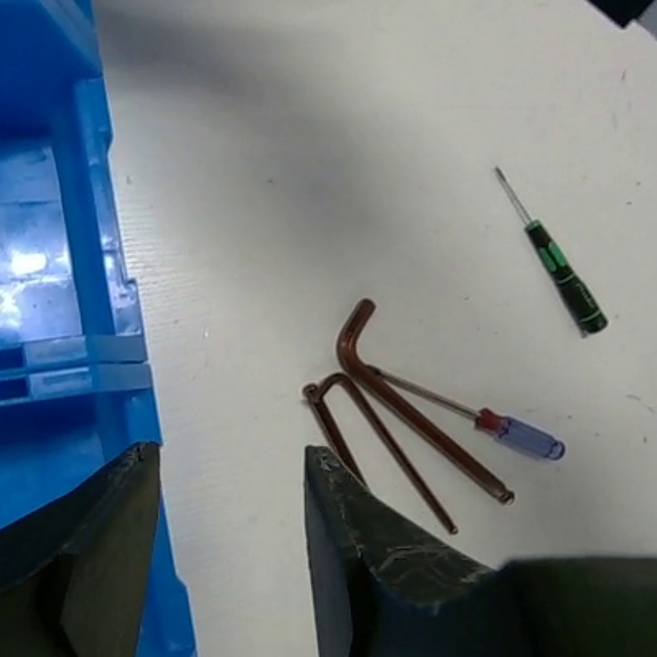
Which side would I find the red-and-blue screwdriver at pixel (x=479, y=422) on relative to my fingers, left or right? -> right
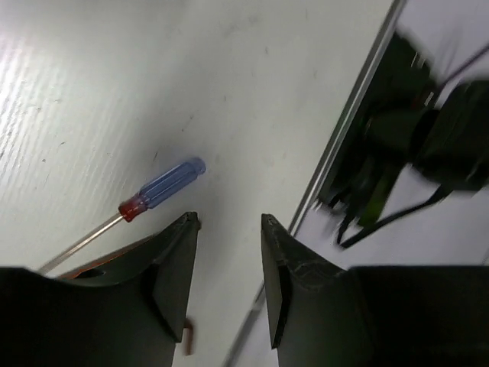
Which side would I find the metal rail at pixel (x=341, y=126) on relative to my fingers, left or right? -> right
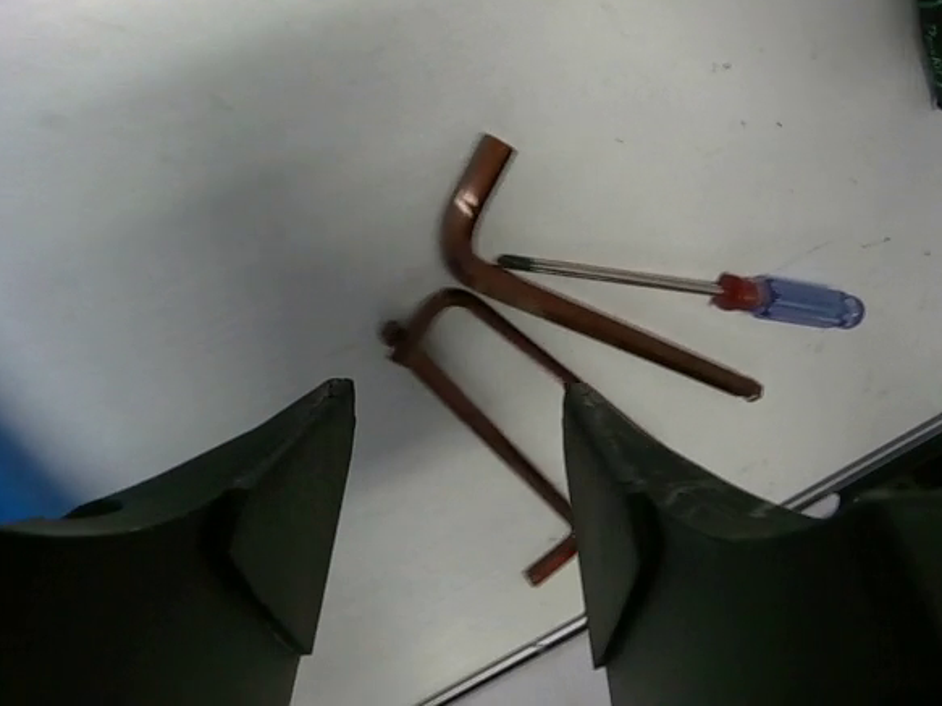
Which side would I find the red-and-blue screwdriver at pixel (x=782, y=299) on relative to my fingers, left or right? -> right
